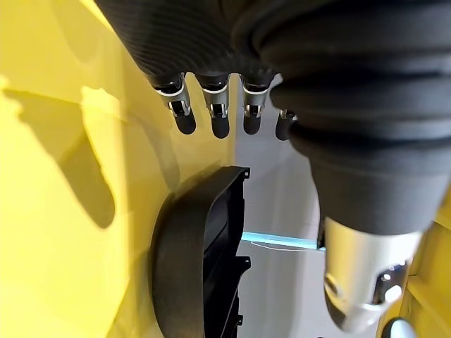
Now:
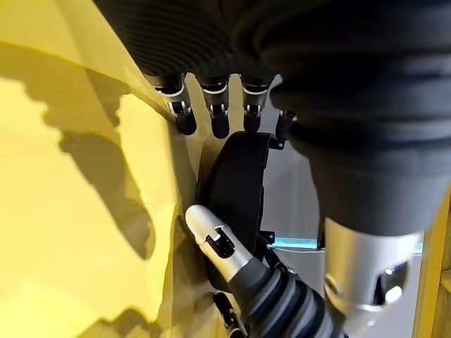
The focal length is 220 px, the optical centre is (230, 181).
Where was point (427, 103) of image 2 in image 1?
on the gripper
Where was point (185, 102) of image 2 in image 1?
on the gripper
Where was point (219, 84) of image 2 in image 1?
on the gripper
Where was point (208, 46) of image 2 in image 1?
on the gripper
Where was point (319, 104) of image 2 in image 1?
on the gripper
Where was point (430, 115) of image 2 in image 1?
on the gripper
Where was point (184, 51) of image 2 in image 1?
on the gripper
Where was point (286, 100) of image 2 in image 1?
on the gripper
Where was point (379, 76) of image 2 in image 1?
on the gripper
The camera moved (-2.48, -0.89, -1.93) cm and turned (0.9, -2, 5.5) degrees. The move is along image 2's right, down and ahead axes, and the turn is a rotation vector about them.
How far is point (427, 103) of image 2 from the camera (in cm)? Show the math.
In image 1: it moves with the camera, so can't triangulate
Depth by eye ≈ 4.1 cm
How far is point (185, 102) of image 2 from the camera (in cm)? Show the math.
In image 1: it moves with the camera, so can't triangulate
Depth by eye ≈ 14.5 cm
